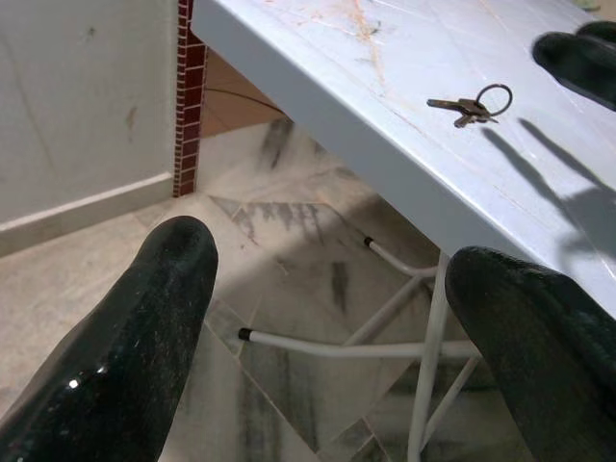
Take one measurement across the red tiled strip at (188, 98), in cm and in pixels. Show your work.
Physical size: about 5.7 cm
Edge pixels: (176, 98), (201, 99)
Size in the image = sqrt((201 - 176)^2 + (99 - 98)^2) = 25 px
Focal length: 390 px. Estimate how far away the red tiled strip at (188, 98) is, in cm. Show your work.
Distance from the camera = focal length * physical size / size in the image = 390 * 5.7 / 25 = 88.9 cm
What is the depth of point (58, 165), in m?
0.820
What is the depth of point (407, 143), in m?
0.257
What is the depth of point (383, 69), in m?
0.318
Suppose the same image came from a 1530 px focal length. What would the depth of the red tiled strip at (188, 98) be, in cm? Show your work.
Distance from the camera = focal length * physical size / size in the image = 1530 * 5.7 / 25 = 348.8 cm
